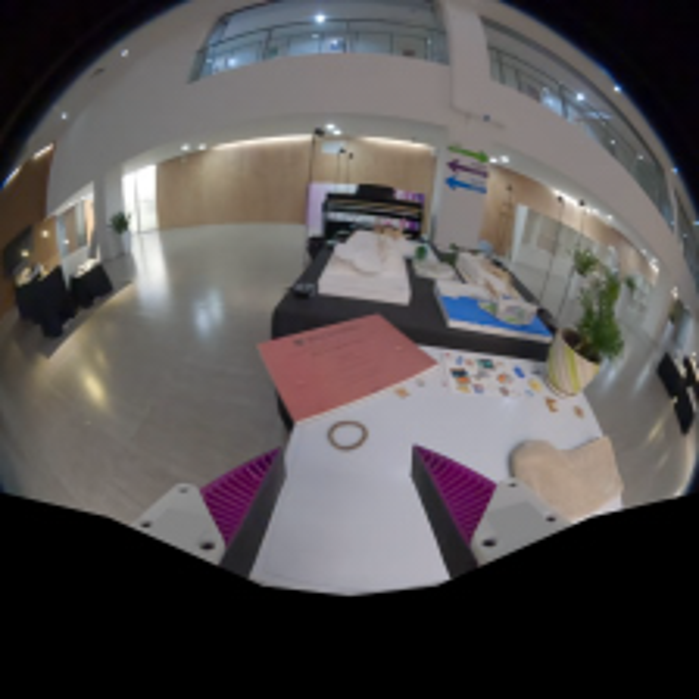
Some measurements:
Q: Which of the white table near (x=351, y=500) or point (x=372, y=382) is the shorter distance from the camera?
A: The white table near (x=351, y=500).
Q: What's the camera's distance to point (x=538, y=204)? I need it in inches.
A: About 162.7 inches.
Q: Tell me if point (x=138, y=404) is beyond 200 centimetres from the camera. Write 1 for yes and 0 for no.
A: 0
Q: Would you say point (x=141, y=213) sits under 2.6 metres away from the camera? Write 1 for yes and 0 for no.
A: 0
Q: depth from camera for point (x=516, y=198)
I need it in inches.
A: About 166.7 inches.
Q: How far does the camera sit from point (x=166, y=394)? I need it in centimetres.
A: About 142.3 centimetres.
